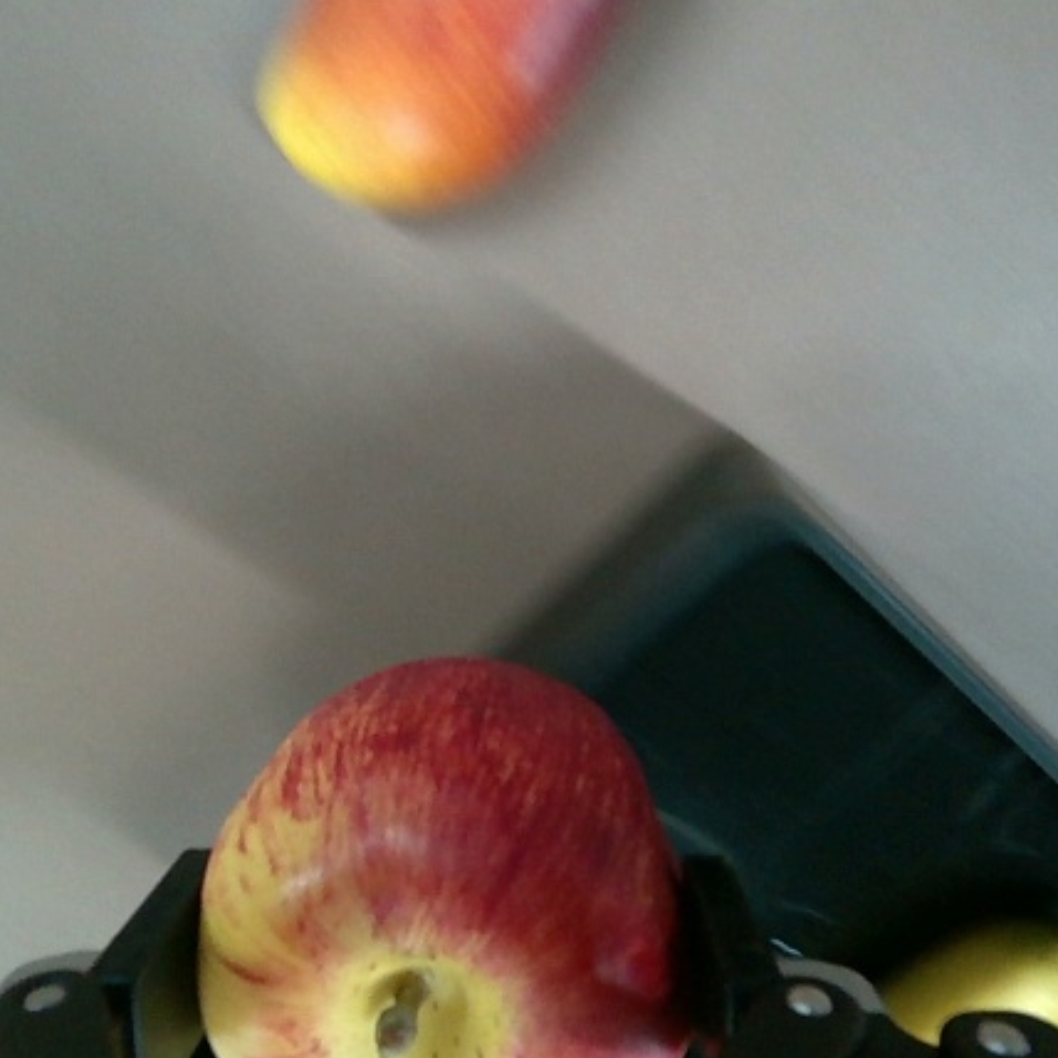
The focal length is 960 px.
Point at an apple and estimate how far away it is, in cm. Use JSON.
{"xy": [438, 905], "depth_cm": 11.8}
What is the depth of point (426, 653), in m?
0.312
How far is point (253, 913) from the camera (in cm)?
12.3
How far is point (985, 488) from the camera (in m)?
0.269
